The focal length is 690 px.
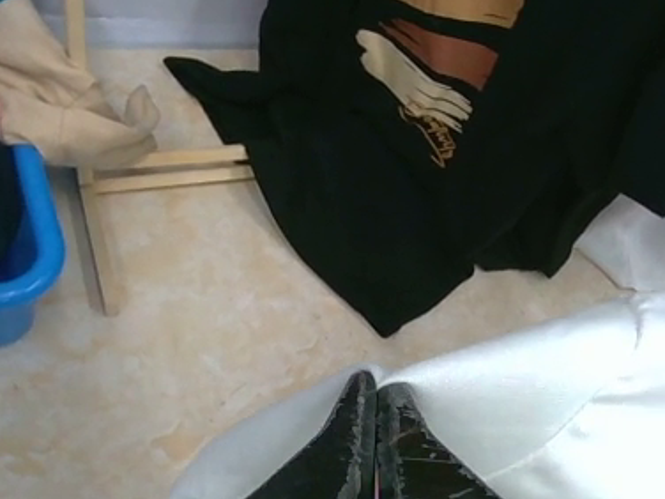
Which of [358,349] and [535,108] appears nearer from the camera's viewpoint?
[535,108]

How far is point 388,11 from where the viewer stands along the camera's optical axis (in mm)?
681

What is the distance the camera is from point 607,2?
477 mm

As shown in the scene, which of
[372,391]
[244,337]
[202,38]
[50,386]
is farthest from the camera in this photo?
[202,38]

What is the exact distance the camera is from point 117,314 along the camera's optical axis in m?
0.618

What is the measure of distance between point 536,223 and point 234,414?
372 mm

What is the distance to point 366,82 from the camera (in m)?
0.730

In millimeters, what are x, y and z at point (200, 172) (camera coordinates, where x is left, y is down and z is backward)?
(131, -76, -712)

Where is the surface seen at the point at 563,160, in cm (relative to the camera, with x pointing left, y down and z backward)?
(-19.3, -7.5, -57.3)

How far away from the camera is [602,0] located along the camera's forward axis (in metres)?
0.479

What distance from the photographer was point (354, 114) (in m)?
0.735

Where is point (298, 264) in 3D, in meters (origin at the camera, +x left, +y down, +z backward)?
(0.034, 0.016, -0.694)

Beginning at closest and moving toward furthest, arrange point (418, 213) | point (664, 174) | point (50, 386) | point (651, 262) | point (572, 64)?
point (664, 174) < point (572, 64) < point (50, 386) < point (418, 213) < point (651, 262)

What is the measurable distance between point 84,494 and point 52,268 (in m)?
0.178

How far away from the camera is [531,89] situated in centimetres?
54.2

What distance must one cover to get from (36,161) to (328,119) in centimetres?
30.8

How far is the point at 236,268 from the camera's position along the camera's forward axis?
67.5 cm

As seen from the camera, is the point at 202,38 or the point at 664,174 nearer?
the point at 664,174

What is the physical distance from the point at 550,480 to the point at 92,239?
1.778 ft

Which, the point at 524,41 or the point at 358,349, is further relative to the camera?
the point at 358,349

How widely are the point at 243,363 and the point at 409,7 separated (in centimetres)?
36.0

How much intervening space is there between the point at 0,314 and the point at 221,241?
0.226 meters

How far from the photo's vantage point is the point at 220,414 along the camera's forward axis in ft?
1.928
